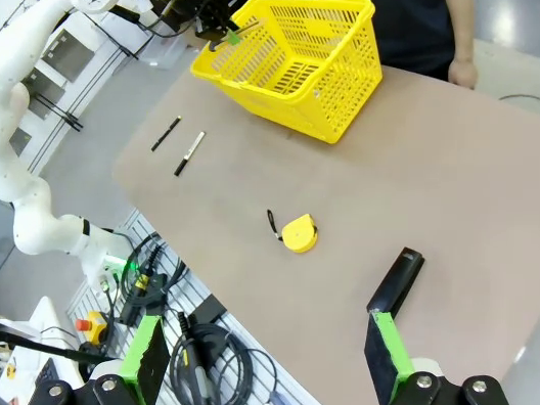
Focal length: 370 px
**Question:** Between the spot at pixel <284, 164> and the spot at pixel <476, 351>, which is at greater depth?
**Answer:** The spot at pixel <284, 164>.

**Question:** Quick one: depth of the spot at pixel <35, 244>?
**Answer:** 80.7 cm.

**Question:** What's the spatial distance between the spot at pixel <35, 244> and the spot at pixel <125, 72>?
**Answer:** 355.6 cm.

